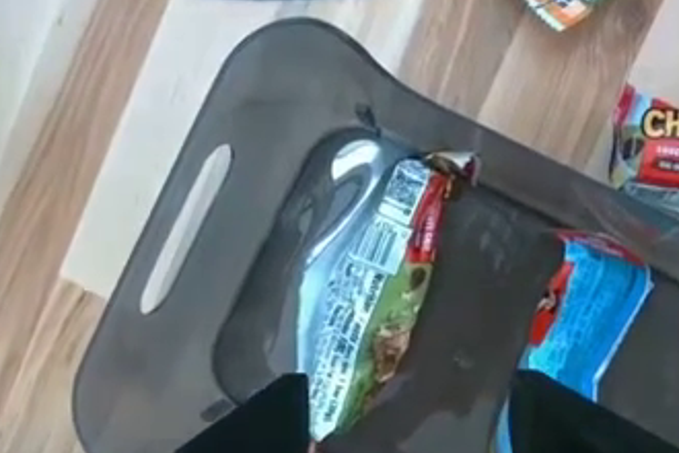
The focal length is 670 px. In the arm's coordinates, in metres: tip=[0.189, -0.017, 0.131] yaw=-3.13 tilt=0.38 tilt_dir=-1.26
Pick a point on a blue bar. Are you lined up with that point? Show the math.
Blue bar: at (585, 314)
Where the gripper would land: (425, 343)
Error right in the image ≈ 0.051 m
Error up in the image ≈ 0.012 m
Image right, in the arm's axes = (cos(yaw), sin(yaw)) = (cos(-3.13), sin(-3.13)) = (-1.000, -0.012)
Image up, in the arm's axes = (-sin(yaw), cos(yaw)) = (0.012, -1.000)
Move = error right · image right + error up · image up = 0.051 · (-1.000, -0.012) + 0.012 · (0.012, -1.000) = (-0.051, -0.013) m
Goal = tip + move = (0.189, -0.017) + (-0.051, -0.013) = (0.138, -0.030) m
Distance to move = √((-0.051)² + (-0.013)²) = 0.053 m
Lined up (within 0.02 m)? 0.053 ≥ 0.02, so no
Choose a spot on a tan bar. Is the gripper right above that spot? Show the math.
Tan bar: at (379, 293)
Where the gripper would land: (425, 343)
Error right in the image ≈ -0.014 m
Error up in the image ≈ 0.019 m
Image right, in the arm's axes = (cos(yaw), sin(yaw)) = (cos(-3.13), sin(-3.13)) = (-1.000, -0.012)
Image up, in the arm's axes = (-sin(yaw), cos(yaw)) = (0.012, -1.000)
Move = error right · image right + error up · image up = -0.014 · (-1.000, -0.012) + 0.019 · (0.012, -1.000) = (0.014, -0.019) m
Goal = tip + move = (0.189, -0.017) + (0.014, -0.019) = (0.203, -0.036) m
Distance to move = √(0.014² + (-0.019)²) = 0.024 m
Lined up (within 0.02 m)? 0.024 ≥ 0.02, so no
